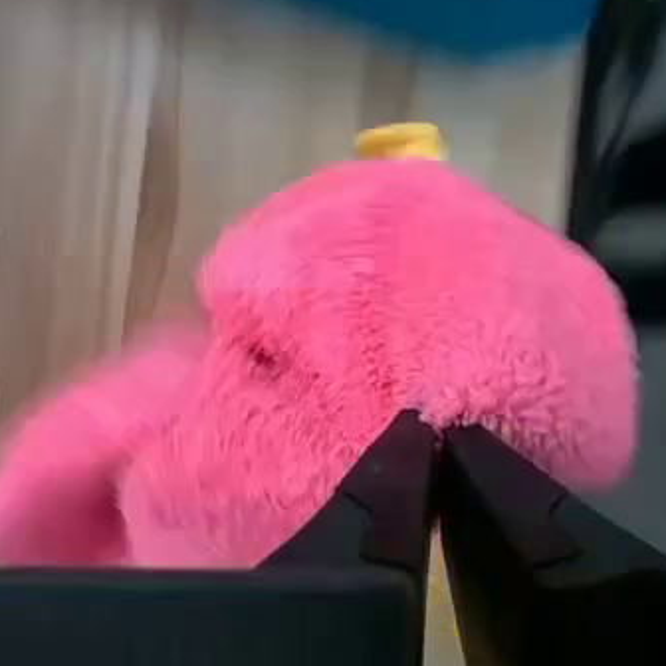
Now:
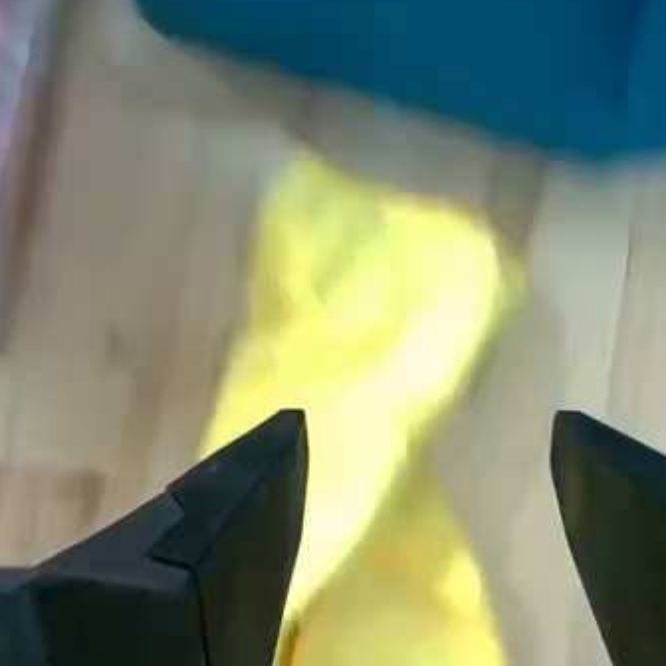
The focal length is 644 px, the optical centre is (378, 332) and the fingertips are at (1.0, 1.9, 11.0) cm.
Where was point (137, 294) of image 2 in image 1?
[12, 194]
